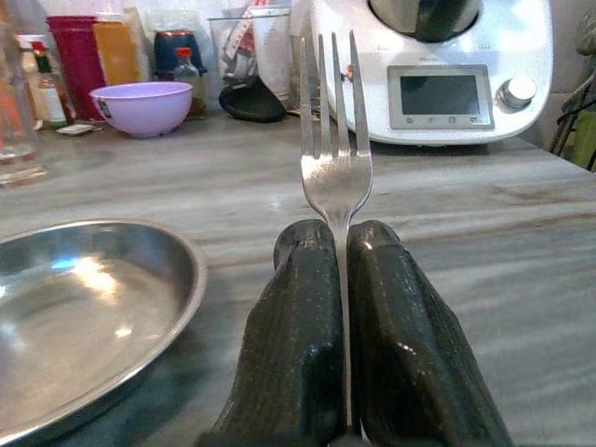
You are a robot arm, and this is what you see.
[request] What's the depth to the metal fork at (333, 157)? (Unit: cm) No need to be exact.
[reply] 12 centimeters, roughly.
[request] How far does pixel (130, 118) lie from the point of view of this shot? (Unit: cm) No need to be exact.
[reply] 51 centimeters, roughly.
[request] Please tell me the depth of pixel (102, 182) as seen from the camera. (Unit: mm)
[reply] Pixel (102, 182) sits about 399 millimeters away.
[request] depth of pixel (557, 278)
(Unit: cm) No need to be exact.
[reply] Around 24 centimeters.
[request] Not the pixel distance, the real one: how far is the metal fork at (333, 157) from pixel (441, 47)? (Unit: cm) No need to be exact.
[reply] Around 42 centimeters, point to point.
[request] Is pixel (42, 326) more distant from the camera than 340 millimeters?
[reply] no
